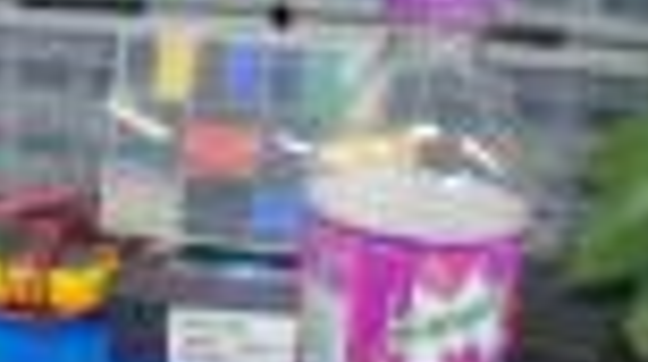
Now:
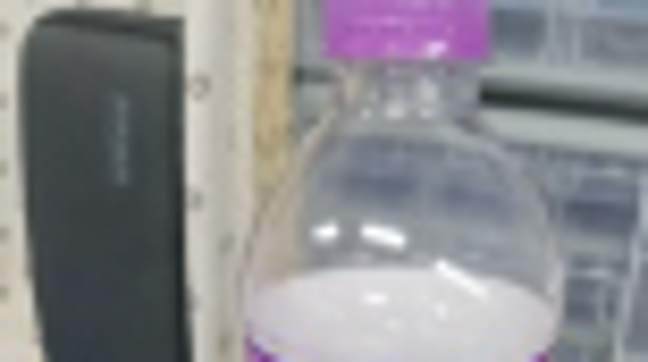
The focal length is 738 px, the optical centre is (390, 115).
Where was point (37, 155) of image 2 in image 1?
out of view
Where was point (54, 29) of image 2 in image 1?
out of view
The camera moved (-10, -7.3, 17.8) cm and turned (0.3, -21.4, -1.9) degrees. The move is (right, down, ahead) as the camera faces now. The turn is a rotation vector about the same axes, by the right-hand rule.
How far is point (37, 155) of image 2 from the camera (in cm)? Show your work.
In image 1: out of view, so can't triangulate
Estimated depth ≈ 33.2 cm
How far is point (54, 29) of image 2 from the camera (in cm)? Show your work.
In image 1: out of view, so can't triangulate
Estimated depth ≈ 31.6 cm
